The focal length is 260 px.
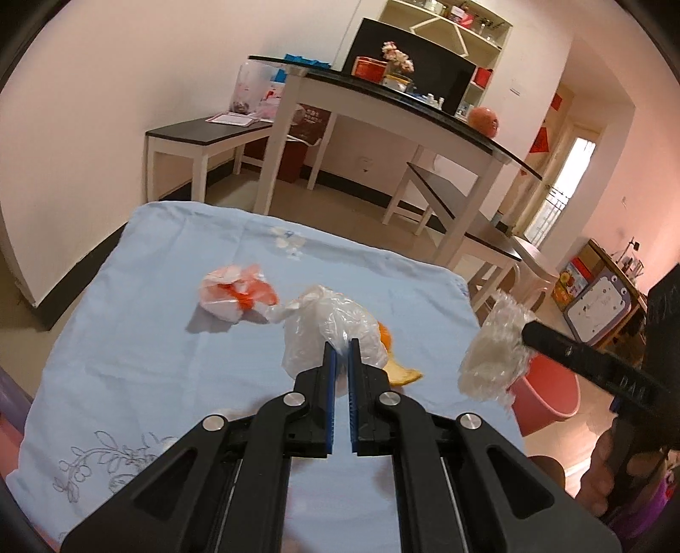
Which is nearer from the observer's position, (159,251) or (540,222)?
(159,251)

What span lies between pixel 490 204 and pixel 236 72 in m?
2.008

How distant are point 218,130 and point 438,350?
41.79 inches

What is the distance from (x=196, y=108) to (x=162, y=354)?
4.078 feet

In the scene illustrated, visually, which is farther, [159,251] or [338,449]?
[159,251]

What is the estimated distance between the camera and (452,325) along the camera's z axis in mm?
345

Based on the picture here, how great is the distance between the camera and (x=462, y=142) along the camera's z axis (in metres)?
0.577

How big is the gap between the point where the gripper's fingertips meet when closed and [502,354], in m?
0.120

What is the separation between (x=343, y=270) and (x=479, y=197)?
0.560 metres

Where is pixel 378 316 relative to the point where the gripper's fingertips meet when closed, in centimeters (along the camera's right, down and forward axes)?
(4.6, 0.9, 18.5)

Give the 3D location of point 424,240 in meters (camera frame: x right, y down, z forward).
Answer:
(0.584, -0.279, 1.759)

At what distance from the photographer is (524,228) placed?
9.275ft

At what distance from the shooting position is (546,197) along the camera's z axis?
8.124ft

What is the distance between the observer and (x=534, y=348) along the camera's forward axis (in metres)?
0.140

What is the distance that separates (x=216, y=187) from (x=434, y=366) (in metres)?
1.564

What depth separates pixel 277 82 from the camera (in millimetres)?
1301

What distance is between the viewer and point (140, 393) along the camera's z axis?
150 mm

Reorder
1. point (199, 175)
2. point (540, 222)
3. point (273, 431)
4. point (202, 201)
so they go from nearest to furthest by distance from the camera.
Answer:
point (273, 431) → point (199, 175) → point (202, 201) → point (540, 222)

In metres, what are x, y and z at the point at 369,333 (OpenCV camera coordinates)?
(0.014, 0.026, 0.125)

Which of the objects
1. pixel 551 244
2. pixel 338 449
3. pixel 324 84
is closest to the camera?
pixel 338 449

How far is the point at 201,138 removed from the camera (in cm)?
72.1

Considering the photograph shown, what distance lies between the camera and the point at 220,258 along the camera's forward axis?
0.290m

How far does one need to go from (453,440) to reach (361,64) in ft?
5.365

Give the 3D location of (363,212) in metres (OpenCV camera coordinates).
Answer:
(0.151, -0.466, 1.745)

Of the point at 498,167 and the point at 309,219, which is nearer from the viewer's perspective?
the point at 498,167

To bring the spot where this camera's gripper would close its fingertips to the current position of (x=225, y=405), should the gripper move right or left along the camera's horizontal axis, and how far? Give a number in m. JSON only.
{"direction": "left", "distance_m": 0.092}

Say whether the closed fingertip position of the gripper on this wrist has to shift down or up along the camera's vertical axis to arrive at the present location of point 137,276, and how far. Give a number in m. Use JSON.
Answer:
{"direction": "up", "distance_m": 0.039}
